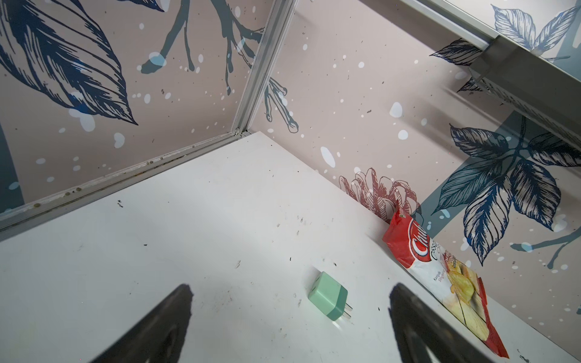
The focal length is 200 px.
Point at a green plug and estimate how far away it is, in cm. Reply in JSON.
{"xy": [327, 295], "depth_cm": 28.3}
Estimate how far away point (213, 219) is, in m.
0.315
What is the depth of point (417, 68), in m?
0.463
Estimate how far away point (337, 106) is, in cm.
54.6
